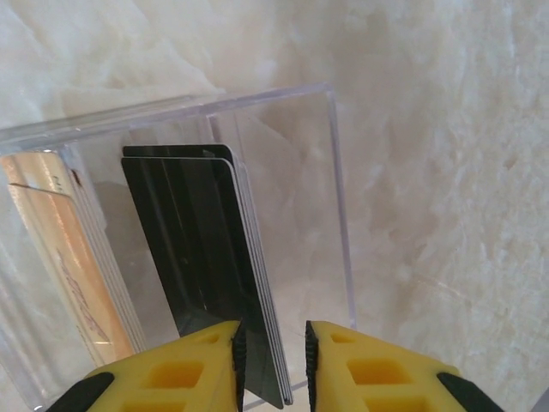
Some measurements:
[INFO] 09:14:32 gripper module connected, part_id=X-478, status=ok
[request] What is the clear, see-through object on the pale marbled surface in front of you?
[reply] It is a clear plastic container with compartments.
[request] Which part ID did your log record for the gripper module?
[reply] X-478
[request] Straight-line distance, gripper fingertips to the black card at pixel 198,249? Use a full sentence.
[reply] The black card at pixel 198,249 lies roughly 34 mm from the fingertips.
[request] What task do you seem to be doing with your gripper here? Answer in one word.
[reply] Picking
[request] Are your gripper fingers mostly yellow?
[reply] Yes, your gripper fingers are mostly yellow.
